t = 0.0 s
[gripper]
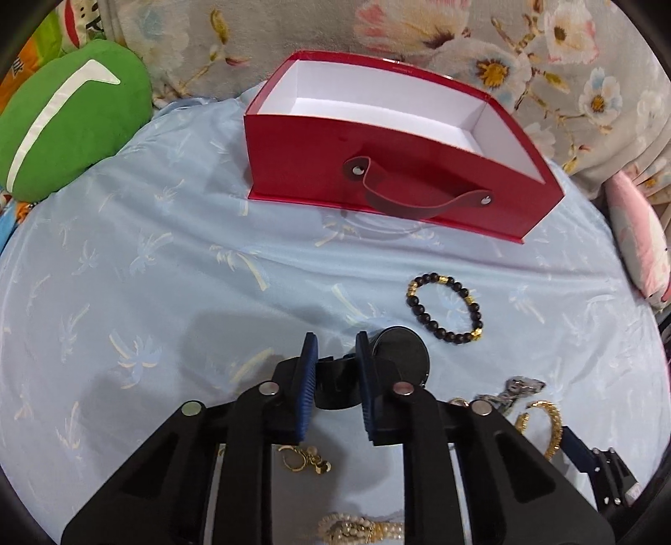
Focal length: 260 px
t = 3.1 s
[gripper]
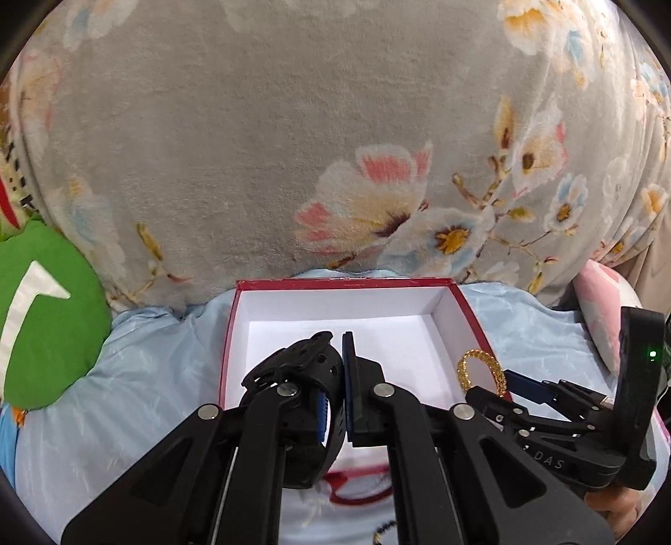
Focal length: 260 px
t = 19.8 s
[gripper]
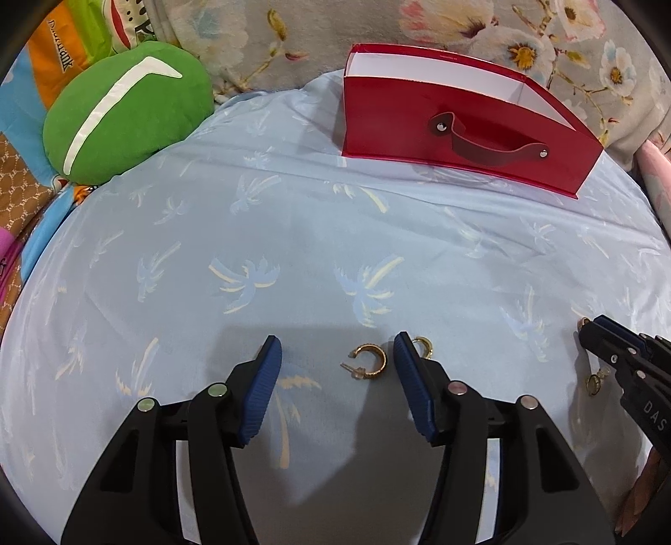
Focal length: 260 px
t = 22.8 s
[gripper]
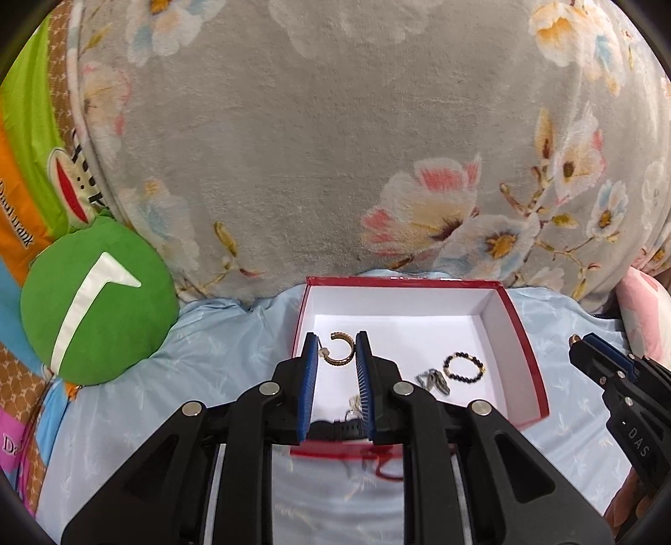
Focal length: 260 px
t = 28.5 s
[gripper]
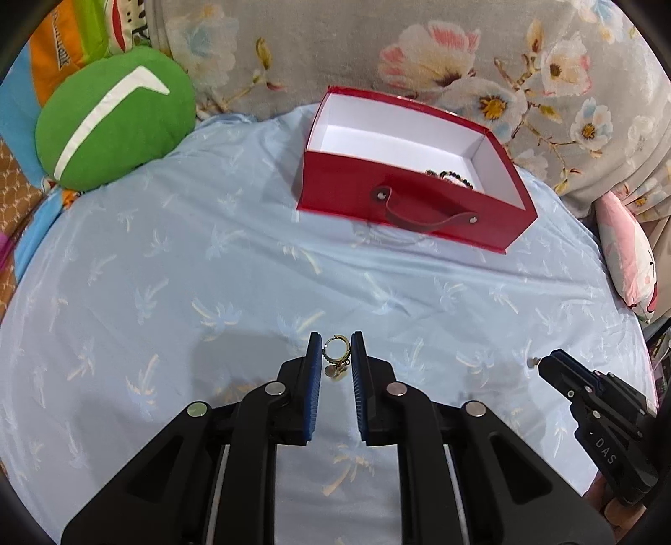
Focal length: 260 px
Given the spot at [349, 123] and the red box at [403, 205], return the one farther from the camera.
The spot at [349, 123]
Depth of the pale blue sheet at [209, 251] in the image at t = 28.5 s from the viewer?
~257 mm
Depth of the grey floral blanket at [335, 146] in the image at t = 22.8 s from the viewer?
~292 mm
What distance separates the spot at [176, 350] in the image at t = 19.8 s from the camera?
~122 mm
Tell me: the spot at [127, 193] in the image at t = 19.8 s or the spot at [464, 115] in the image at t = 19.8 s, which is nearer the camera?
The spot at [464, 115] in the image at t = 19.8 s
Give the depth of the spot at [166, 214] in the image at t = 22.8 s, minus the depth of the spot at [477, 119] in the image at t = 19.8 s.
160 mm
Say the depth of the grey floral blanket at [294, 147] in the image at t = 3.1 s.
~258 mm
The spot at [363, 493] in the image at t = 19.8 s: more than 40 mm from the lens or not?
Yes
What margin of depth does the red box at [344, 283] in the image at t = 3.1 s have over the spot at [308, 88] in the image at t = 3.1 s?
~145 mm
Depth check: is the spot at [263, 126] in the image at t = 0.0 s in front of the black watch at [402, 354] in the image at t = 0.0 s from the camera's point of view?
No
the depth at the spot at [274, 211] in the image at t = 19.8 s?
~191 mm
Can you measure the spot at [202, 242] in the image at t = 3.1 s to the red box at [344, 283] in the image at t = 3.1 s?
~207 mm
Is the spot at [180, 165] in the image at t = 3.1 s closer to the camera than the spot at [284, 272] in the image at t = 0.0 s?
No
